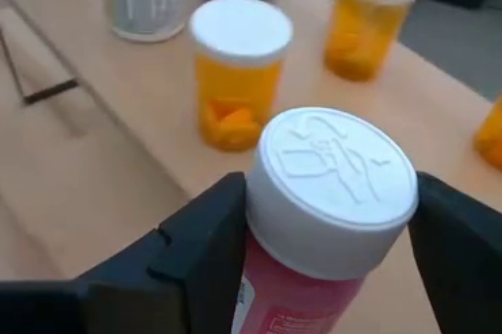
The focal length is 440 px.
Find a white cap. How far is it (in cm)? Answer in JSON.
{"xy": [330, 196], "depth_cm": 9.0}
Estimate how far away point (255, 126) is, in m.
0.22
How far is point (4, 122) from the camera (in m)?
0.40
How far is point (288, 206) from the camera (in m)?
0.09
